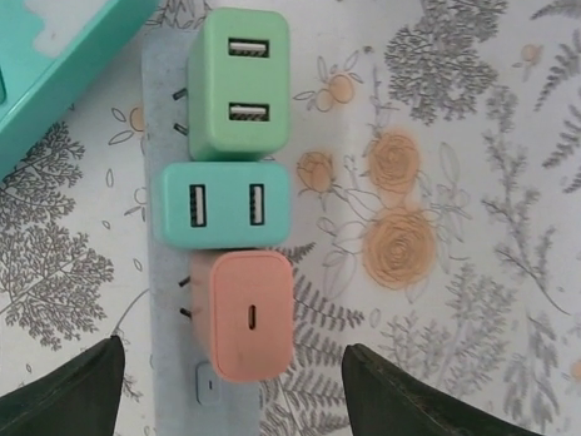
**Question:** Printing this photo line by line beginning at the top, would the pink plug start printing later than the grey socket strip? Return JSON.
**Answer:** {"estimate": "no"}

**Question:** Because of the grey socket strip, which side of the frame is the risky lane, right or left? Return JSON.
**Answer:** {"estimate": "left"}

**Question:** Ranking the objects by how close they appear to the image's bottom edge, closest first, does the grey socket strip rank above the pink plug? Return JSON.
**Answer:** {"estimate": "yes"}

